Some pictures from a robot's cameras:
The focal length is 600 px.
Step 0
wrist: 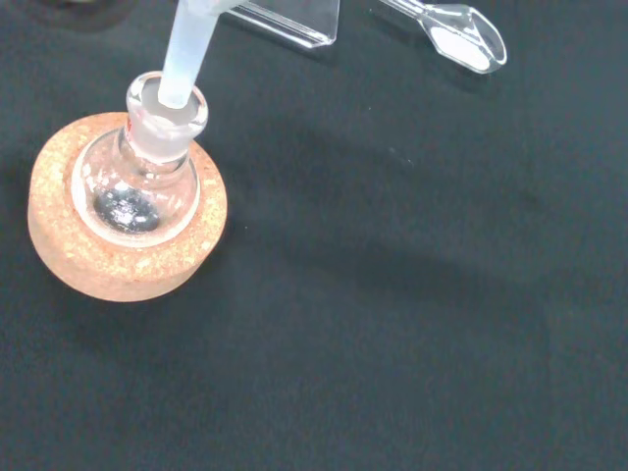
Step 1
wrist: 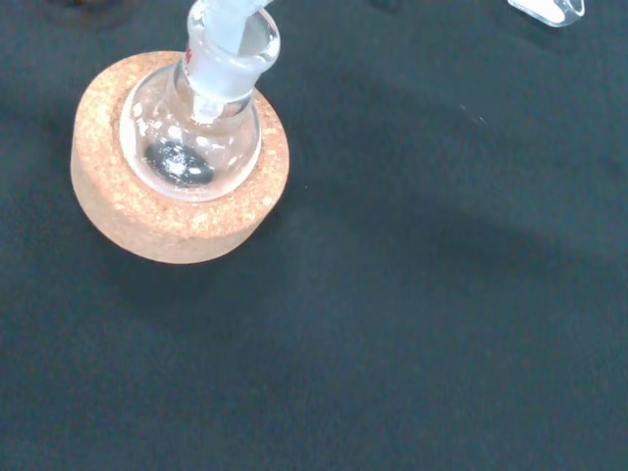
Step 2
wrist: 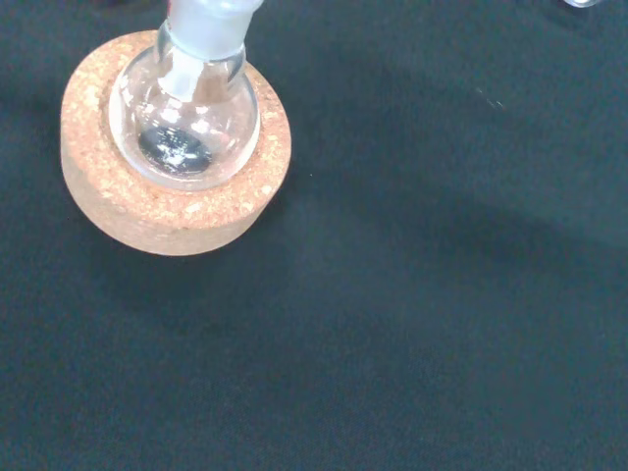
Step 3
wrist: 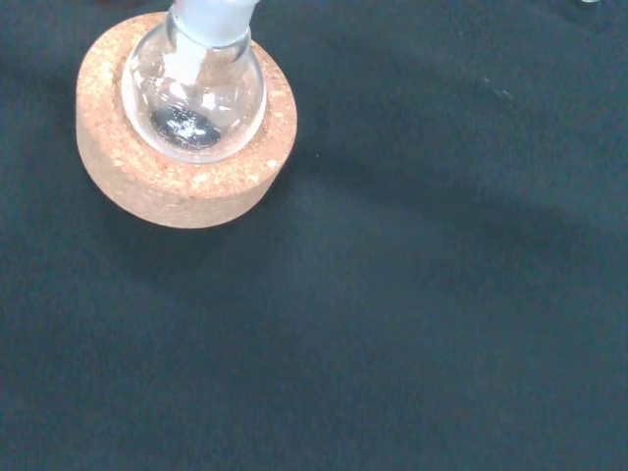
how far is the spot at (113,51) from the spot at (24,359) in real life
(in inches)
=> 4.3
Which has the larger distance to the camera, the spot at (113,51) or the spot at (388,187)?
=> spot at (388,187)
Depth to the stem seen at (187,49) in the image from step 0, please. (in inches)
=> 7.1
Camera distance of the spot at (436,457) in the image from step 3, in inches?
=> 9.0
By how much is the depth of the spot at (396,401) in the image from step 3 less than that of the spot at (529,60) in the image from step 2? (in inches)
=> 4.1
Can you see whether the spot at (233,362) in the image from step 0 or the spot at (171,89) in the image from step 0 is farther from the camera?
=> spot at (233,362) in the image from step 0
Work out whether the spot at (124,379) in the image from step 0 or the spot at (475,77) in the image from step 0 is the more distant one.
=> spot at (475,77) in the image from step 0
